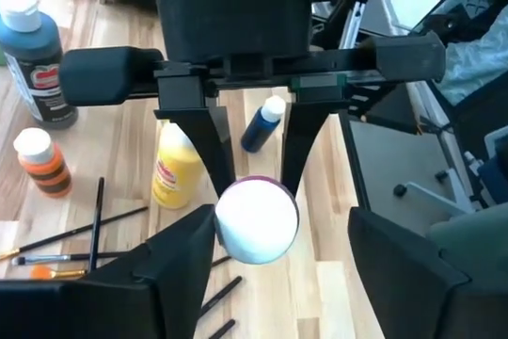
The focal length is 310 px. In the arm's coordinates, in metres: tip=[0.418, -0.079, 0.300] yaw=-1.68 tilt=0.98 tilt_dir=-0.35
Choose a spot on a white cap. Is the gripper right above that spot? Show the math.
White cap: pixel (23, 23)
Going straight down, the gripper lands at: (285, 225)
Offset right in the picture ≈ -0.183 m
Offset up in the picture ≈ 0.203 m
Picture right, in the arm's axes = (cos(yaw), sin(yaw)) = (cos(-1.68), sin(-1.68)) = (-0.109, -0.994)
Picture up, in the arm's axes = (-sin(yaw), cos(yaw)) = (0.994, -0.109)
Move = offset right × picture right + offset up × picture up = -0.183 × (-0.109, -0.994) + 0.203 × (0.994, -0.109) = (0.222, 0.160) m
New position = tip + move = (0.418, -0.079) + (0.222, 0.160) = (0.640, 0.081) m
Distance to move = √(0.222² + 0.160²) = 0.274 m
Lined up (within 0.02 m)? 0.274 ≥ 0.02, so no
